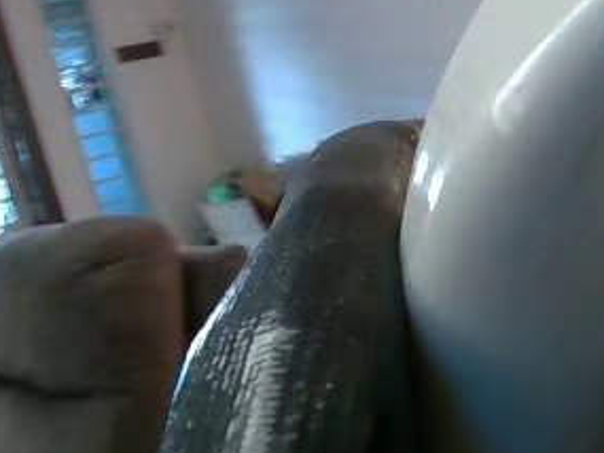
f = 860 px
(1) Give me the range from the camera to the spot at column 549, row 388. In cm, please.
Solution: 6.1 centimeters
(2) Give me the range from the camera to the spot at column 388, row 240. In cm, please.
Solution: 6.8 centimeters
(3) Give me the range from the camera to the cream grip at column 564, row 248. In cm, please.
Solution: 5.6 centimeters
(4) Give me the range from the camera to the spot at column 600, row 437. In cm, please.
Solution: 6.3 centimeters
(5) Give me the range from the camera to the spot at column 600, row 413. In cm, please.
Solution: 6.2 centimeters
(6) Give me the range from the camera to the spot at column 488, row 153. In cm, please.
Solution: 5.6 centimeters
